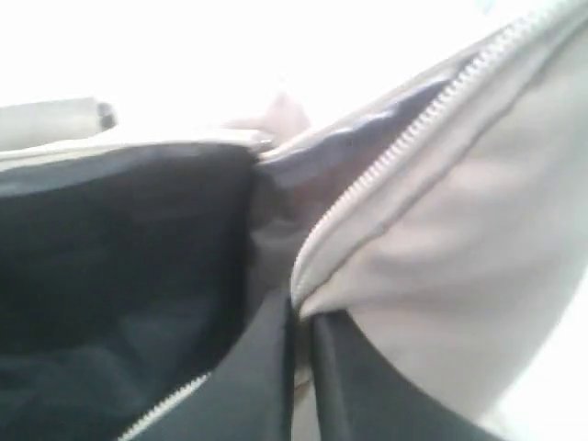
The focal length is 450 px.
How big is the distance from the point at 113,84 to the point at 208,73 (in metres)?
0.097

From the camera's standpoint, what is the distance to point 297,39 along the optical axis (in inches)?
21.57

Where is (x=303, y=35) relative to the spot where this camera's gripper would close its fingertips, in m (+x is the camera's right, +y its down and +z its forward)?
(0.011, -0.237, 0.435)

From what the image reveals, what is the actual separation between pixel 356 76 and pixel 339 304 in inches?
18.10

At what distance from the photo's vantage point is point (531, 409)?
1.127 feet

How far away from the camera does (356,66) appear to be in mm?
536

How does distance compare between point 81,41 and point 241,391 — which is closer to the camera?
point 241,391

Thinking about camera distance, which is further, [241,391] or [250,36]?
[250,36]

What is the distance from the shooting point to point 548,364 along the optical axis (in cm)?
37.0

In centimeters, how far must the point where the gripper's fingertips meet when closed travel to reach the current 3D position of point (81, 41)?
47.8

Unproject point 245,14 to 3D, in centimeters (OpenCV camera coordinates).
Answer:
(-5.8, -23.0, 56.0)

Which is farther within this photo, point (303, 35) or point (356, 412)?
point (303, 35)

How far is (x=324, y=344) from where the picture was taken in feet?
0.284

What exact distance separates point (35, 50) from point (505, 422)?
54.3cm

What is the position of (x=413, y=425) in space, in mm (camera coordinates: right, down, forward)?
(16, 30, 61)

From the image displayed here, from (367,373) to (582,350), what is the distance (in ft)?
1.287

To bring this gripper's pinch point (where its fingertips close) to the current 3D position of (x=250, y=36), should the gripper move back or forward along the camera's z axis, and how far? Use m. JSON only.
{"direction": "forward", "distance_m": 0.418}

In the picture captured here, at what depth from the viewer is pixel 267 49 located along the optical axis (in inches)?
20.84

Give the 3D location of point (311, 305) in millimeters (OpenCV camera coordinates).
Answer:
(4, 23, 101)

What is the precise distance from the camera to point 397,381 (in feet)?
0.244

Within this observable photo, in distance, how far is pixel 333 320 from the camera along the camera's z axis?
0.316ft

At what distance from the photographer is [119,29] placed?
50.9cm

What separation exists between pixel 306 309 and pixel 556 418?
345 millimetres

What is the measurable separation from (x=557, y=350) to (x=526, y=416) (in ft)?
0.231
